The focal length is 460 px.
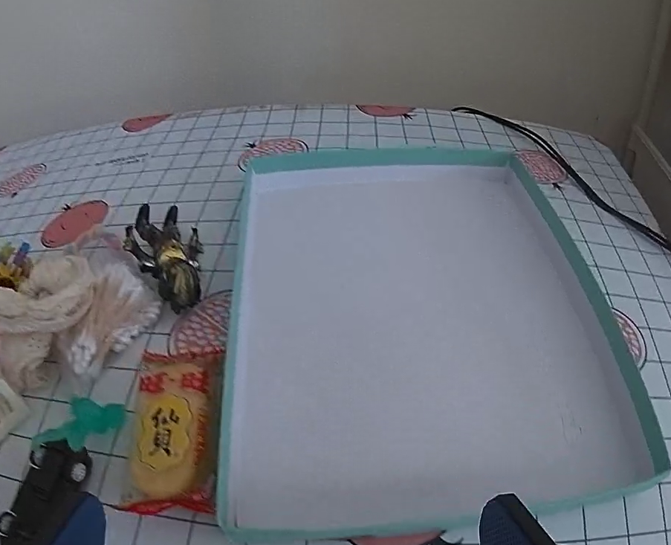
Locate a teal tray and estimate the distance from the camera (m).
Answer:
(583,276), 0.276 m

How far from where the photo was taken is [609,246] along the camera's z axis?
12.42 inches

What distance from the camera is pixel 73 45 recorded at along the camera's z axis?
430mm

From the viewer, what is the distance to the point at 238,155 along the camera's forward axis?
413 mm

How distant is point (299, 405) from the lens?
0.765 ft

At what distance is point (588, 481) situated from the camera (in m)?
0.199

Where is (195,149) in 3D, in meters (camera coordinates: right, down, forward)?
(-0.130, -0.121, 0.414)

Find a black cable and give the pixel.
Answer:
(611, 208)

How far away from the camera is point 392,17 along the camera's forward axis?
0.473 metres

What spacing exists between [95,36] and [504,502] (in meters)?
0.565

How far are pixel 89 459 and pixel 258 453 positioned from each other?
88 mm

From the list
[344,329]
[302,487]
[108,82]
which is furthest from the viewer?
[108,82]

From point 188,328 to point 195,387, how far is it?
0.061 metres

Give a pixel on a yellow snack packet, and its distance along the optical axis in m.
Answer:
(171,433), 0.194 m

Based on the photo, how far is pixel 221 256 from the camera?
31.6 centimetres

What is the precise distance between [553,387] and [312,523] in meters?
0.154

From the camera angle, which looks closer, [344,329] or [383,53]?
[344,329]

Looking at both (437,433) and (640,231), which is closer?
(437,433)

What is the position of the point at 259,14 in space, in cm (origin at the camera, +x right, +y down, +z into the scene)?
(-7.6, -29.9, 46.0)

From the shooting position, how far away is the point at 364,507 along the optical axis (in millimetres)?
191

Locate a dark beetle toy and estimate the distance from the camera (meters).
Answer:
(171,262), 0.275 meters
